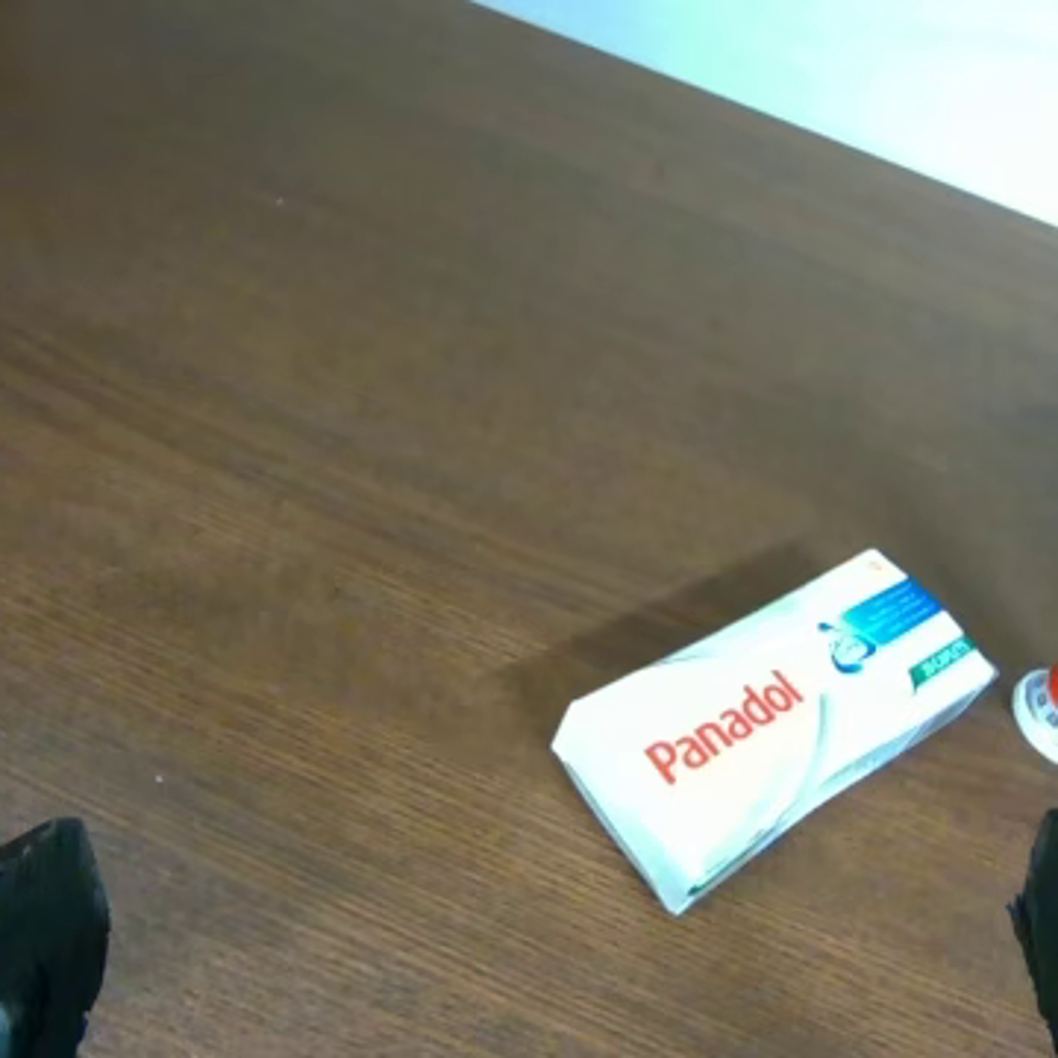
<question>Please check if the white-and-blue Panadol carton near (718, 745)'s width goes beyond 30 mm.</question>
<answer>yes</answer>
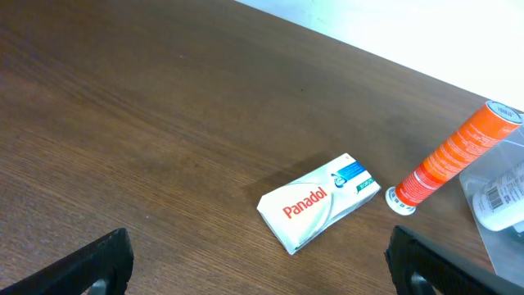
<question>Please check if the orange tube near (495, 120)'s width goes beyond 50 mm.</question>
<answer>no</answer>
